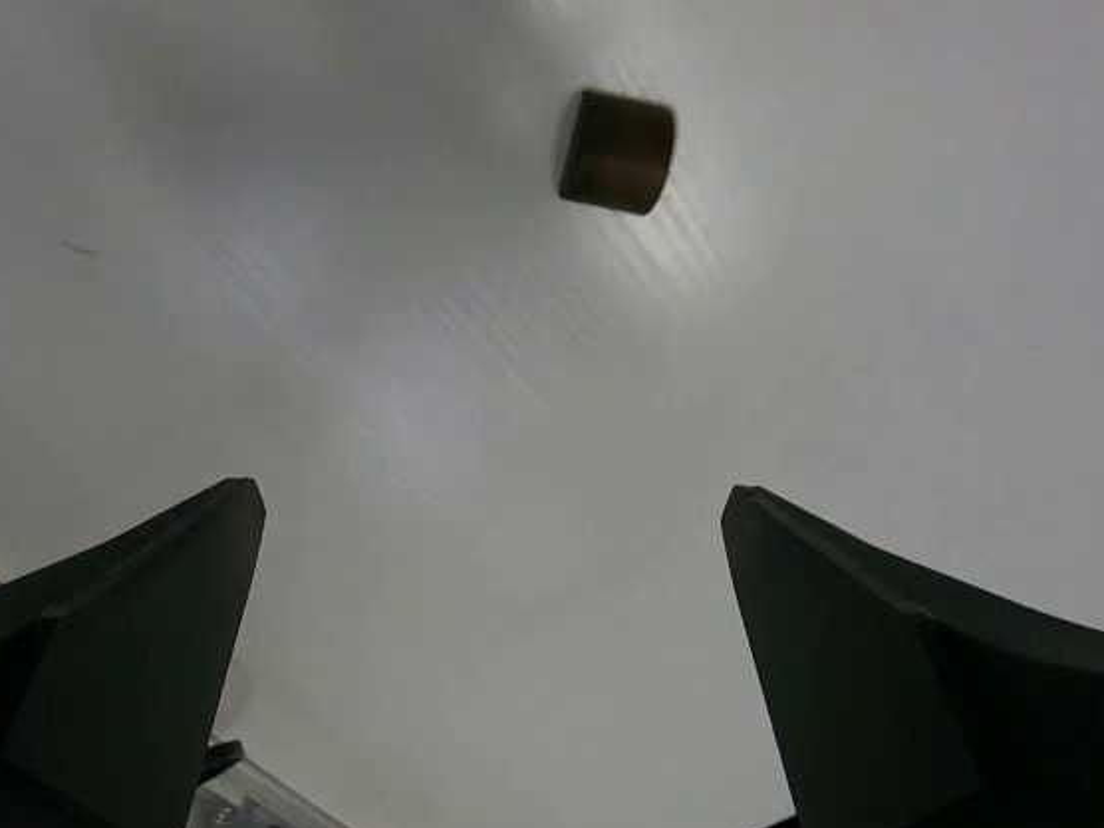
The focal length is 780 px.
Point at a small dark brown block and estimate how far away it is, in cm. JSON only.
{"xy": [626, 138], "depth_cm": 23.3}
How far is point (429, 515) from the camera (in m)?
0.315
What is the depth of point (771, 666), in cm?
12.3
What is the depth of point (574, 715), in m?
0.377
